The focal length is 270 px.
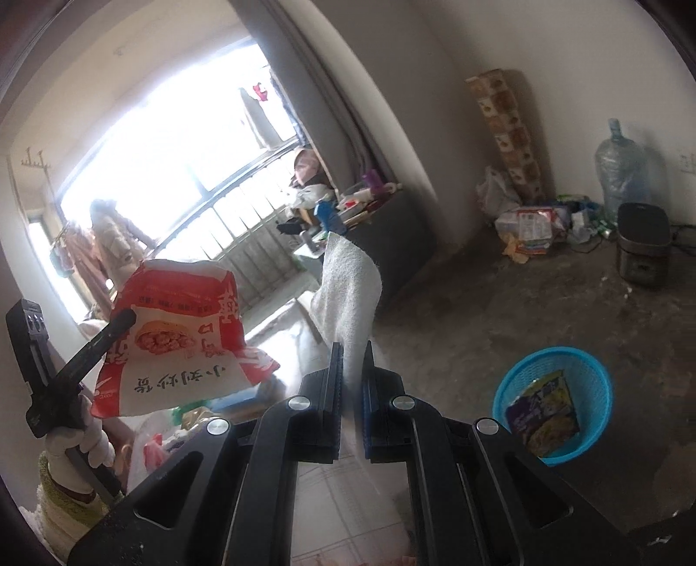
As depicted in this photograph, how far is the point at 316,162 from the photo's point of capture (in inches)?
63.21

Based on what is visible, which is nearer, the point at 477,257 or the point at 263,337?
the point at 263,337

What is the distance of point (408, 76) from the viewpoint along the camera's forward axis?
99.2 cm

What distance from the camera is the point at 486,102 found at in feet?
3.007

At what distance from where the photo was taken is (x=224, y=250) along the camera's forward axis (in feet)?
7.502

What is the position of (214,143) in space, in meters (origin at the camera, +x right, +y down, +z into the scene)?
(-1.375, -1.401, 2.052)

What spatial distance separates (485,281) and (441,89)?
101.4 centimetres

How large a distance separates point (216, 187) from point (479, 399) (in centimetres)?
261.9

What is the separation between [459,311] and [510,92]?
1072 millimetres

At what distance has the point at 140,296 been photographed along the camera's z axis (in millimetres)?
217

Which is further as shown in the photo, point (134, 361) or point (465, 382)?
point (465, 382)

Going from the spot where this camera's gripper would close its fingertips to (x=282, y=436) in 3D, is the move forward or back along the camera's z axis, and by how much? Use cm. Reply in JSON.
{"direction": "back", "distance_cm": 6.6}

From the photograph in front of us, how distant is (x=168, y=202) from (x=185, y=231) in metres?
0.391

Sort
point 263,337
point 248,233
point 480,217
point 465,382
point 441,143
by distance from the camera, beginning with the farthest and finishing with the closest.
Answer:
1. point 248,233
2. point 480,217
3. point 441,143
4. point 465,382
5. point 263,337

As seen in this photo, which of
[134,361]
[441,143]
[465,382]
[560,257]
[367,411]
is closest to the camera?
[367,411]

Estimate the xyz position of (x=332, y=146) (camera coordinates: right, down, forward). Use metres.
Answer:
(-0.133, -0.783, 1.342)

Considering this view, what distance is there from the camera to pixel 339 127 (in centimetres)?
132.3

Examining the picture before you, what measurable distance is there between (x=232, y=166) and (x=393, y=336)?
2219mm

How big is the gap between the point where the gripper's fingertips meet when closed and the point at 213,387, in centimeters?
17.2

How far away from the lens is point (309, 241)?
4.023ft

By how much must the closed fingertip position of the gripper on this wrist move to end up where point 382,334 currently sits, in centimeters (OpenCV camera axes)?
(11.5, 16.8, 102.4)

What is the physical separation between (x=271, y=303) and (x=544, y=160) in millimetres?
2325

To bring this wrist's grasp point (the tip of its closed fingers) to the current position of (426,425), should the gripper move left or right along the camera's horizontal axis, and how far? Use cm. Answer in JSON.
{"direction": "right", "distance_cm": 1.9}

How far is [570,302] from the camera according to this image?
69.8 centimetres

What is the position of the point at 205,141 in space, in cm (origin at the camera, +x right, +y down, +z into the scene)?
(-146.6, -142.1, 201.1)

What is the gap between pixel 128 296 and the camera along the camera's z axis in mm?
208
